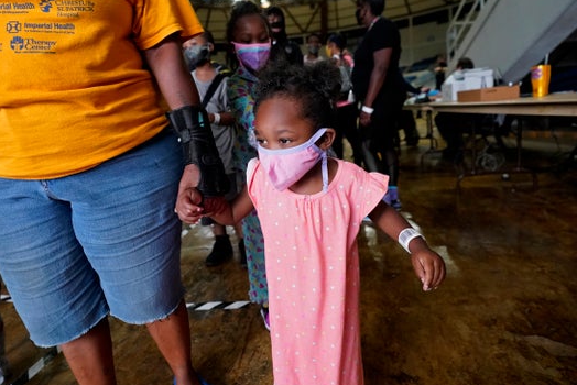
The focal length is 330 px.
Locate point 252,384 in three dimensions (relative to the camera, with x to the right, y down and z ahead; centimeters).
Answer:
(-15, 77, 141)

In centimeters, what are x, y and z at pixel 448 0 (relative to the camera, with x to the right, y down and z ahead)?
(687, -835, 1408)

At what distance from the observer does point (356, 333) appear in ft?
3.28

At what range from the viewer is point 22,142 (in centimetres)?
76

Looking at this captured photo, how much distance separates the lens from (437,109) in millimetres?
4023

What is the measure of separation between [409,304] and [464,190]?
2331 millimetres

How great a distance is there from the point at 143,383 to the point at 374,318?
1.09 meters

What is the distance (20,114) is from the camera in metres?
0.74

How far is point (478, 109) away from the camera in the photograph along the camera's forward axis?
2.82 meters

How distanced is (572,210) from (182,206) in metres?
3.34

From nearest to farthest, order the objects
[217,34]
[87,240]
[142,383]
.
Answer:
[87,240] → [142,383] → [217,34]

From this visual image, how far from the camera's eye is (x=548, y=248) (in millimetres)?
2322

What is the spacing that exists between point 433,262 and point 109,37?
97 cm

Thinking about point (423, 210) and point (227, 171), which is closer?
point (227, 171)

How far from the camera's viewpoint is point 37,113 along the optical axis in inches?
29.5

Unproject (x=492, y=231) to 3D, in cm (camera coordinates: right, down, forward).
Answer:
(152, 28, 263)

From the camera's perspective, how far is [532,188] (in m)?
3.56

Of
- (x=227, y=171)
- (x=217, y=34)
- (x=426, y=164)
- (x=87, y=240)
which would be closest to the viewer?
(x=87, y=240)

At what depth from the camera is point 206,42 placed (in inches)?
93.1

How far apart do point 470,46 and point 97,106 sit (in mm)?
6534

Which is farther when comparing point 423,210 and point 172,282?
point 423,210

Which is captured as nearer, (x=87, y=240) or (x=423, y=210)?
(x=87, y=240)

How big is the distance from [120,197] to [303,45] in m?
18.1
